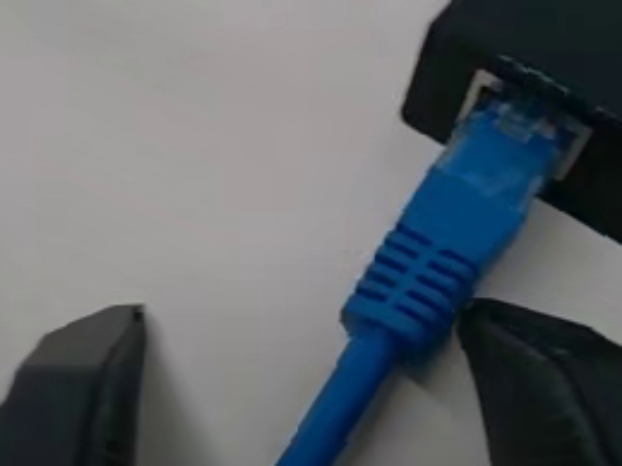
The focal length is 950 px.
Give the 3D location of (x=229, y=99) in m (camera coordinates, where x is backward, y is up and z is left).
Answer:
(-0.131, 0.018, 0.011)

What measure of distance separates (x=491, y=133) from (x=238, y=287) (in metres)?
0.035

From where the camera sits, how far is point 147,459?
0.103 meters

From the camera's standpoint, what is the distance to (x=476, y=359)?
10.3cm

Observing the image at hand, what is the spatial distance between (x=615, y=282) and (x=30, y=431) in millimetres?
78

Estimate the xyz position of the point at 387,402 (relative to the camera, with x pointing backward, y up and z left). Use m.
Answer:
(-0.108, -0.019, -0.008)

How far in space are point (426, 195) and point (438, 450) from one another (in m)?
0.028

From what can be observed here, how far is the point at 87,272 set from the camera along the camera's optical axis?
4.52 inches

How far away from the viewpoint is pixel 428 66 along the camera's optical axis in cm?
11.9

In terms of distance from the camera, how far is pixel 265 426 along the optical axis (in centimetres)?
10.6

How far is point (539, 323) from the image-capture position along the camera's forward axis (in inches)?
3.91

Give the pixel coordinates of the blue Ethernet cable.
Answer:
(416, 277)

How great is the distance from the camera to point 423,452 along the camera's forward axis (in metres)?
0.105

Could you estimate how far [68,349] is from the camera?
9.0 cm

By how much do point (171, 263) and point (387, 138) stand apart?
0.034 m
